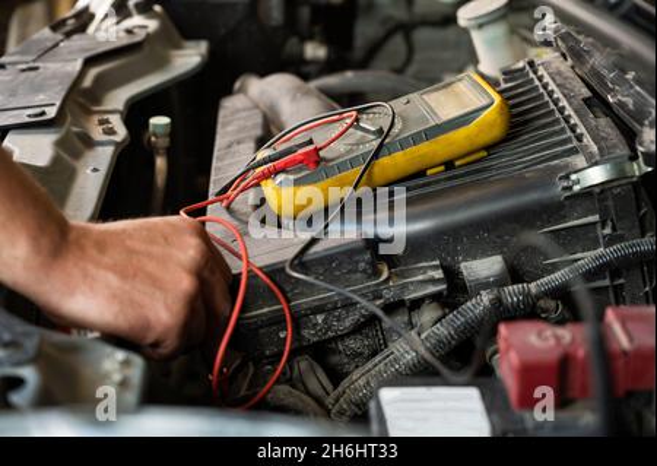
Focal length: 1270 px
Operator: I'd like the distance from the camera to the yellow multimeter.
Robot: approx. 34.3 inches
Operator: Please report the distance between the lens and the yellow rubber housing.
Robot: approx. 34.3 inches
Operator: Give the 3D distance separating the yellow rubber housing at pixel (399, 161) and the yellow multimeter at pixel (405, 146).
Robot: approx. 0.4 inches
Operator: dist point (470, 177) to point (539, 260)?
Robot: approx. 2.9 inches
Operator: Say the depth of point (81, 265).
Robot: approx. 30.0 inches
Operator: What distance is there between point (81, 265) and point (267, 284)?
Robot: approx. 4.9 inches
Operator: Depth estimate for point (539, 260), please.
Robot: approx. 33.5 inches
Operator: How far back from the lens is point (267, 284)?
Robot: approx. 32.4 inches
